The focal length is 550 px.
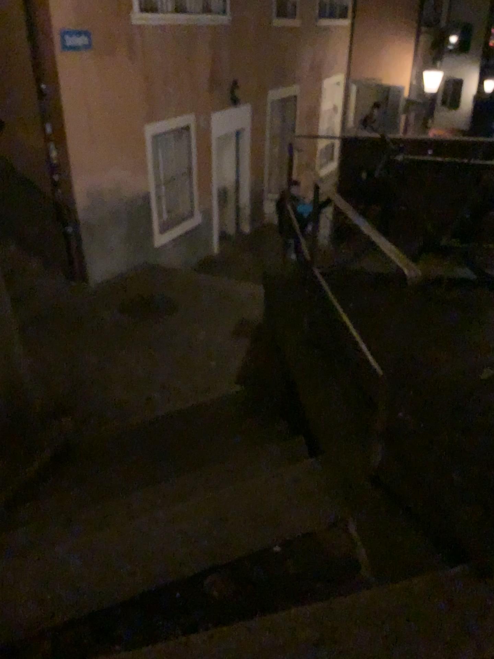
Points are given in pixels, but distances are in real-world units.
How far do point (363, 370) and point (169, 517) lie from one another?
1.23 m

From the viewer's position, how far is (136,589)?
66.8 inches

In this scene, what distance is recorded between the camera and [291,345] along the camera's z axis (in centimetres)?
308

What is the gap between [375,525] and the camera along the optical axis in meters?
1.94

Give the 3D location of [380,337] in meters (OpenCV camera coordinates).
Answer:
(0.76, 0.08, 3.12)

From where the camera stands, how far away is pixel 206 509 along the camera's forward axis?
2.04 m

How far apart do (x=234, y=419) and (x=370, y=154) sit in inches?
77.7

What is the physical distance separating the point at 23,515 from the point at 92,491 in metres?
0.31

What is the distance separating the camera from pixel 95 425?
4.30 metres

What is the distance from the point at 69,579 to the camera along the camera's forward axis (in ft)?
5.69

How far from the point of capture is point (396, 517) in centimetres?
196

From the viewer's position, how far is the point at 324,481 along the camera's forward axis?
2176 mm

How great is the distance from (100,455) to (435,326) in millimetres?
2123

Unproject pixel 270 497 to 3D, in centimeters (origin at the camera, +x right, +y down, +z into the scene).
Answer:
(9, 65, 207)

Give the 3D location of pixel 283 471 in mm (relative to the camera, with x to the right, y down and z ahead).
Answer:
(156, 624, 2309)

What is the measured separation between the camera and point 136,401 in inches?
188
